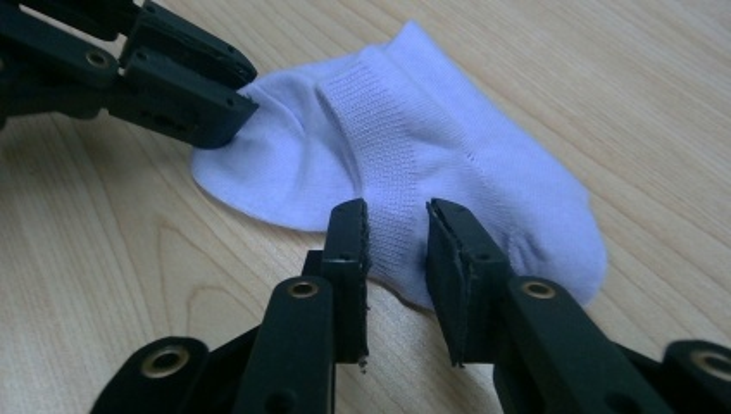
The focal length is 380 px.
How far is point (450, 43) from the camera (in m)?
0.164
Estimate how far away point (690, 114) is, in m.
0.139
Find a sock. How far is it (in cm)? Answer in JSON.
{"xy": [374, 126], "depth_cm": 9.4}
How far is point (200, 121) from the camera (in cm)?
12.1
